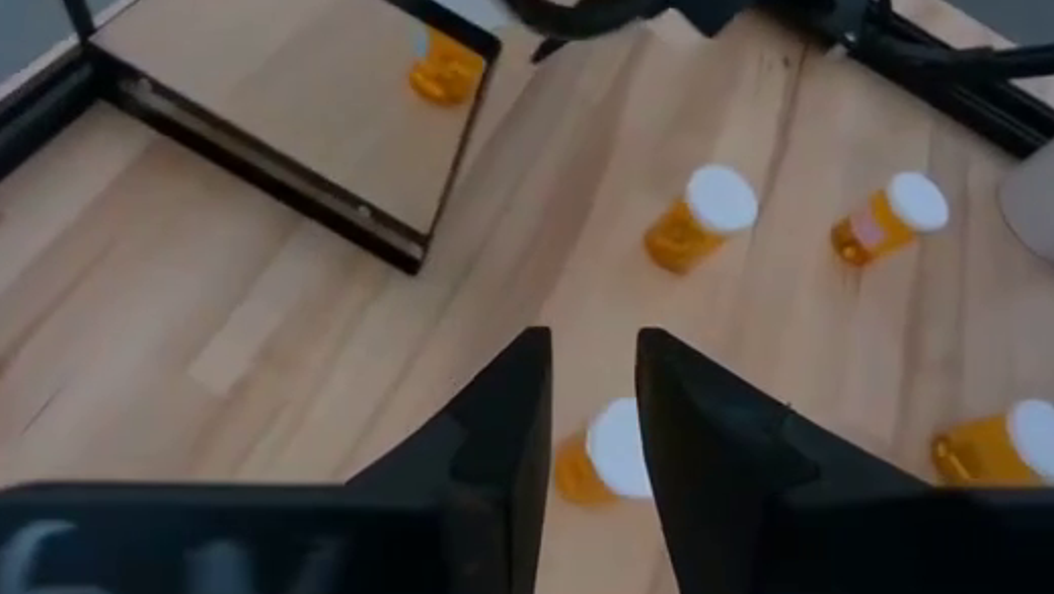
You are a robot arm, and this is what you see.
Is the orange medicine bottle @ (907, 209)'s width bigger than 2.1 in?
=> No.
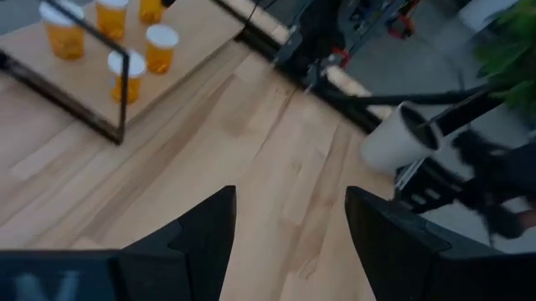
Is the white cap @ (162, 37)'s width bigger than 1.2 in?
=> Yes.
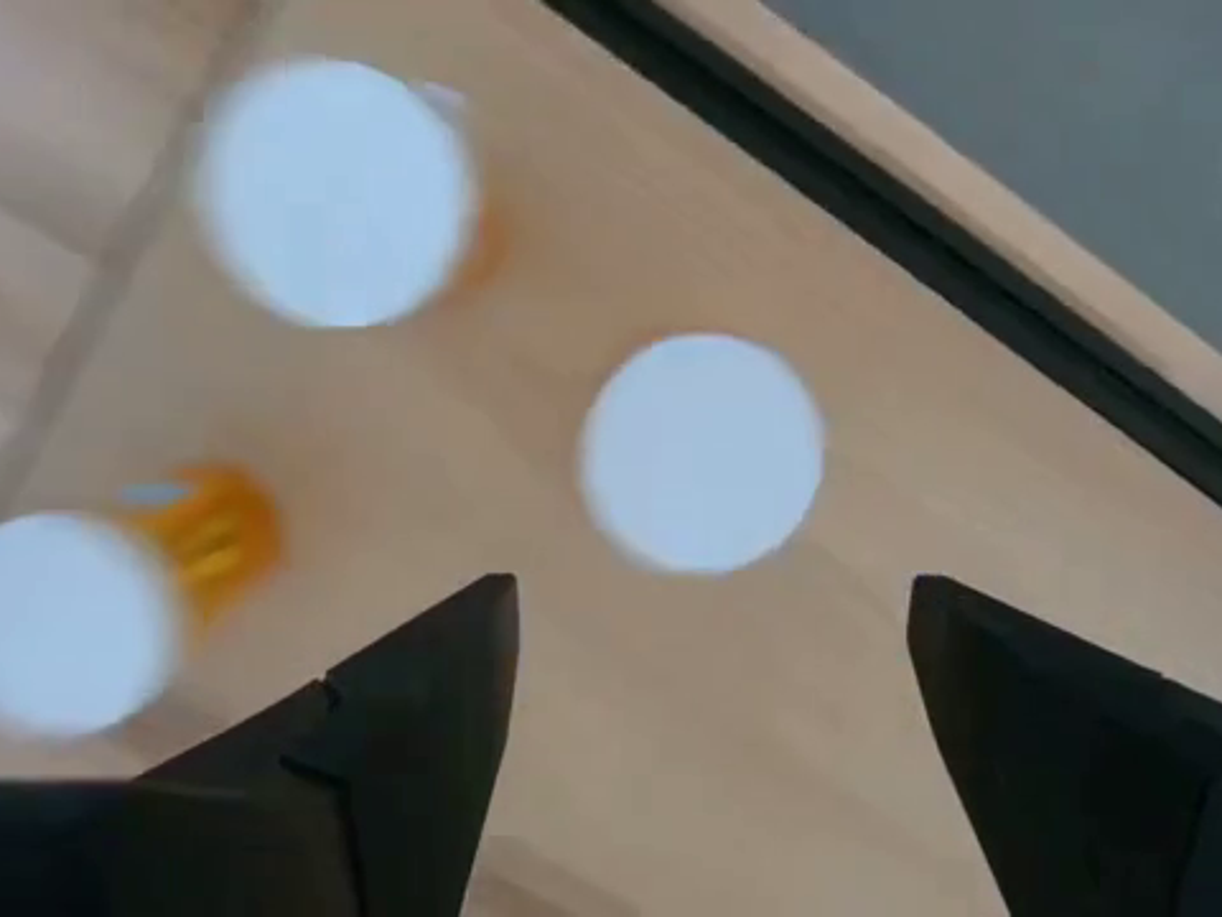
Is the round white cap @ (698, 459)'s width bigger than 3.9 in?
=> No.
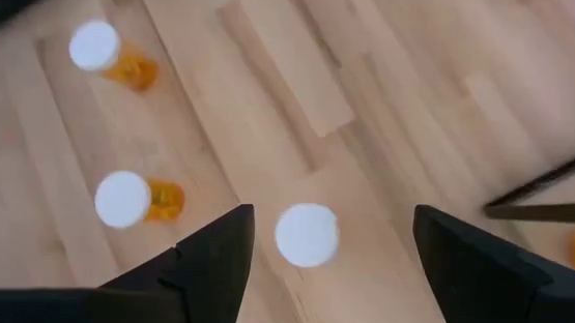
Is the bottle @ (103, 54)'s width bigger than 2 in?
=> No.
